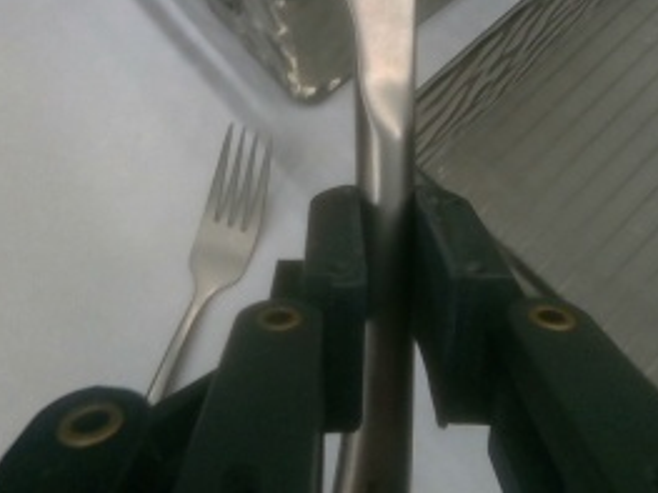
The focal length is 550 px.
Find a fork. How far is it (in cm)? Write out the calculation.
Location: (228, 228)
Edges: (192, 263), (240, 278)
Size in the image = sqrt((240 - 192)^2 + (278 - 263)^2) = 50 px
True size ≈ 2.0 cm
Distance = focal length * true size / size in the image = 550 * 2.0 / 50 = 22.0 cm
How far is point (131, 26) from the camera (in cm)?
24.6
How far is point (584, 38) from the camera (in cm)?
23.5
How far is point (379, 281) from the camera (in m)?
0.089
